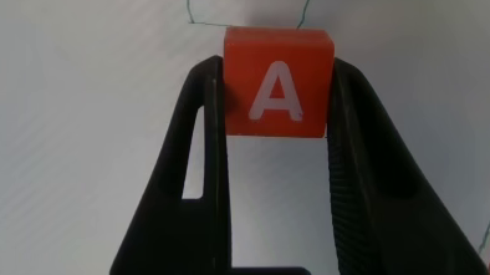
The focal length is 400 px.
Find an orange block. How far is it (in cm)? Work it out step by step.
Pixel: (276, 59)
Edge pixels: (276, 136), (279, 29)
Size in the image = √((279 − 276)² + (136 − 29)²) = 107 px
Real size ≈ 3.0 cm
Distance = focal length × real size / size in the image = 400 × 3.0 / 107 = 11.2 cm
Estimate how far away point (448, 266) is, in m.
0.065
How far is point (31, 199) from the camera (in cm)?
18.2
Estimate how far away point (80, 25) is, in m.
0.149
